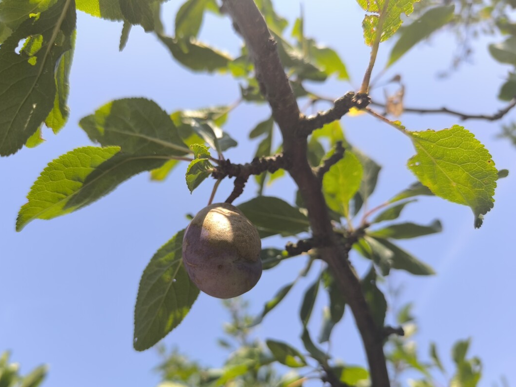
Prompt: how far away is pixel column 476, row 176 from the camera in this shot
In cm, please. Round it. Reply in plain English.
Response: The camera sees pixel column 476, row 176 at a depth of 25 cm.

Prompt: Pixel column 147, row 130 or the plum at column 222, row 251, which one's closer? Reply in plain English.
Response: The nearer to the camera, of the plum at column 222, row 251 and pixel column 147, row 130, is the plum at column 222, row 251.

Prompt: Which is nearest the camera out of pixel column 293, row 226 and the green leaf at column 162, row 295? Reply in plain English.
Response: When pixel column 293, row 226 and the green leaf at column 162, row 295 are compared by distance to the camera, the closer is the green leaf at column 162, row 295.

Prompt: What's the distance between the plum at column 222, row 251 and the green leaf at column 162, row 295, in cm? Round it. Reply in plain English.
Response: Taking depth into account, the plum at column 222, row 251 and the green leaf at column 162, row 295 are 7 cm apart.

Prompt: What depth would a depth sensor at the camera report for pixel column 218, row 267, in cm? Round it. Reply in plain English.
Response: The camera sees pixel column 218, row 267 at a depth of 23 cm.

Prompt: What's the straight distance from pixel column 476, row 176 over to pixel column 218, row 267, in cm? Round it. Reply in plain English.
Response: The 3D distance between pixel column 476, row 176 and pixel column 218, row 267 comes to 12 cm.

